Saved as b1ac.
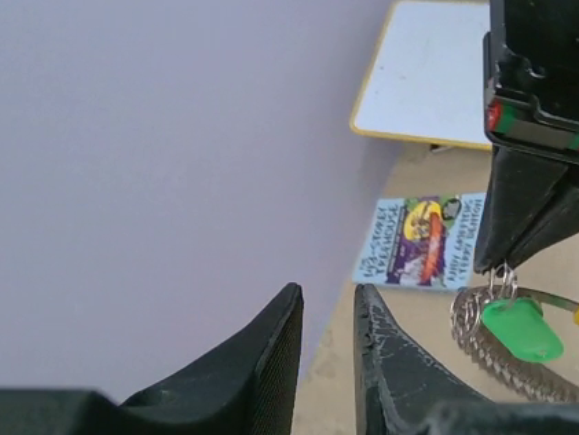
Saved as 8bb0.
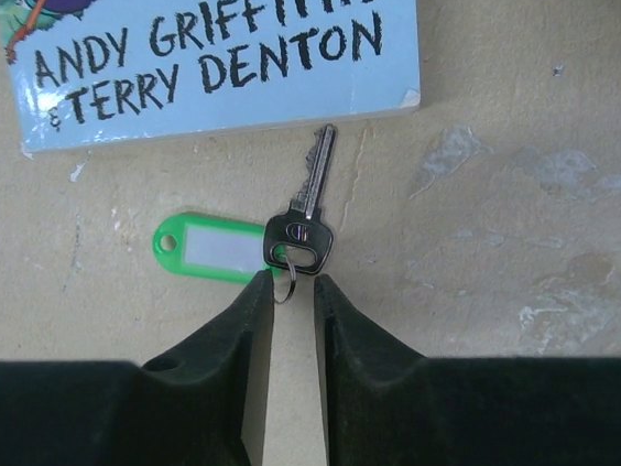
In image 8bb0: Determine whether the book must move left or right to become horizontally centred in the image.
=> right
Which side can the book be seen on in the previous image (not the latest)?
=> right
